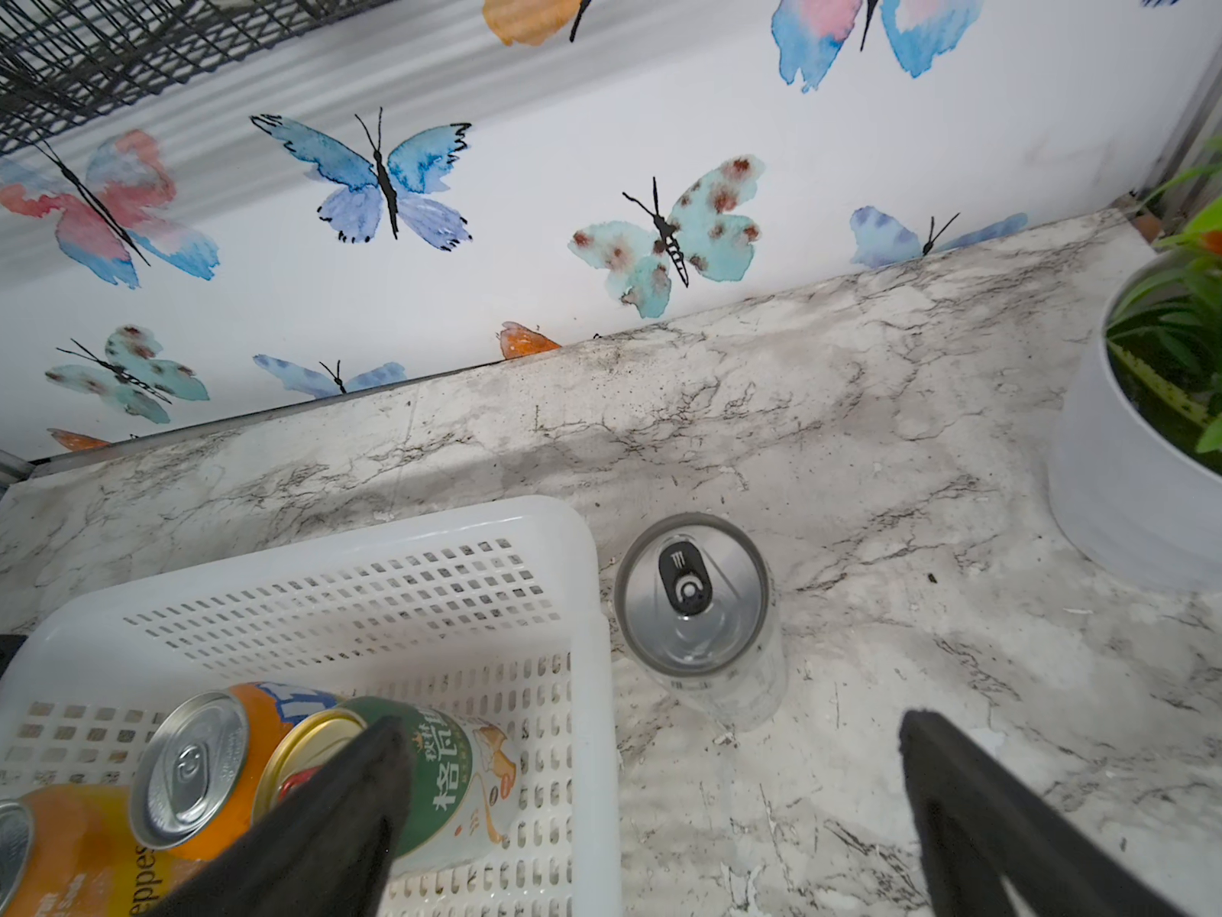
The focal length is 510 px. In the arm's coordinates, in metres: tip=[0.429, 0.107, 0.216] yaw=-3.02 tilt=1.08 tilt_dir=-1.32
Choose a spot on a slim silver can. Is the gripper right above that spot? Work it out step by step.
Slim silver can: at (691, 604)
Where the gripper would land: (743, 804)
Error right in the picture ≈ 0.000 m
Error up in the picture ≈ 0.047 m
Picture right, in the arm's axes = (cos(yaw), sin(yaw)) = (cos(-3.02), sin(-3.02)) = (-0.993, -0.121)
Picture up, in the arm's axes = (-sin(yaw), cos(yaw)) = (0.121, -0.993)
Move = error right × picture right + error up × picture up = 0.000 × (-0.993, -0.121) + 0.047 × (0.121, -0.993) = (0.006, -0.047) m
Goal = tip + move = (0.429, 0.107) + (0.006, -0.047) = (0.435, 0.060) m
Length of the move = √(0.006² + (-0.047)²) = 0.047 m
Lined up (within 0.02 m)? 0.047 ≥ 0.02, so no
